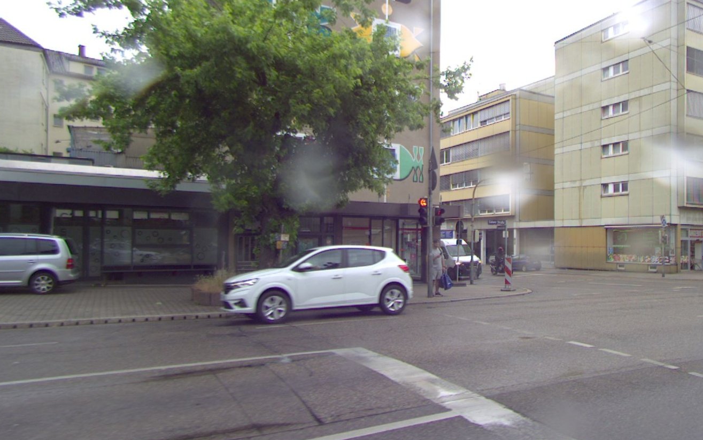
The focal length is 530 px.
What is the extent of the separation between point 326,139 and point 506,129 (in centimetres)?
3856

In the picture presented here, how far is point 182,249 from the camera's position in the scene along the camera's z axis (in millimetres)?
20670

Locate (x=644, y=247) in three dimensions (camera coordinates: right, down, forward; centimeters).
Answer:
(2338, 207, 3942)

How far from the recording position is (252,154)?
14.2 meters

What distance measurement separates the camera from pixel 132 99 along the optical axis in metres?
12.5

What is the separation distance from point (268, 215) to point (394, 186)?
11.1 metres

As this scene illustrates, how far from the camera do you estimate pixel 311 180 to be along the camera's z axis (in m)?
15.0

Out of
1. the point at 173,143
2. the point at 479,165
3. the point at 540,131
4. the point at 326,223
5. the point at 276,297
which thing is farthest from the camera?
the point at 479,165

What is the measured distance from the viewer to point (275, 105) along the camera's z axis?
39.6 ft

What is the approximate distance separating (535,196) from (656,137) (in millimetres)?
15692

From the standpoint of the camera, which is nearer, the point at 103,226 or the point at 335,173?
the point at 335,173

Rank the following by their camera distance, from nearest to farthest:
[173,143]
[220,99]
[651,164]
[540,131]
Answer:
[220,99], [173,143], [651,164], [540,131]

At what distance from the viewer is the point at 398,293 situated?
37.8 feet

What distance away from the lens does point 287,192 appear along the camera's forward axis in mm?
14932

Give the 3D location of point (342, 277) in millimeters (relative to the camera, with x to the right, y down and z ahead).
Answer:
(-164, 1152, 11053)

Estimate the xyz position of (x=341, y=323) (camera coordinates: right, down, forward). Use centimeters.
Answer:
(-18, 206, 1097)

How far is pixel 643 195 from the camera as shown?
36283mm

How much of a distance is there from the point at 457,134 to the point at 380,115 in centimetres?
4446

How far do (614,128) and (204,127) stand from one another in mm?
34792

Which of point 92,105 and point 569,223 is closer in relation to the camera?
point 92,105

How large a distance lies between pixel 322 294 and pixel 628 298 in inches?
335

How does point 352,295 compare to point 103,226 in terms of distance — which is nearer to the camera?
point 352,295

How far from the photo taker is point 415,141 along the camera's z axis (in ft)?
83.2
